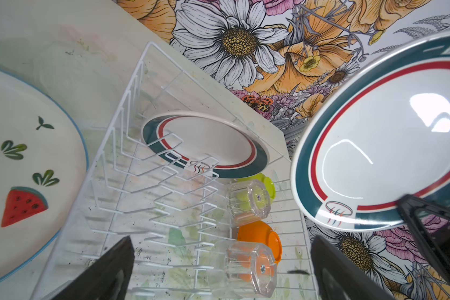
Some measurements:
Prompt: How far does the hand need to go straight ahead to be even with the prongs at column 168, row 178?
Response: 0.212m

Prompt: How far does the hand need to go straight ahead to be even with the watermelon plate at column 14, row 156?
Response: 0.106m

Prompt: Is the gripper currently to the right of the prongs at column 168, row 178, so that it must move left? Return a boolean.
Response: True

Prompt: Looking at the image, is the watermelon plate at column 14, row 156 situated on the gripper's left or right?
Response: Left

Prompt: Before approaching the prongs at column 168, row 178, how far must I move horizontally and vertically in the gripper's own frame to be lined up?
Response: Left by 0.098m / down by 0.114m

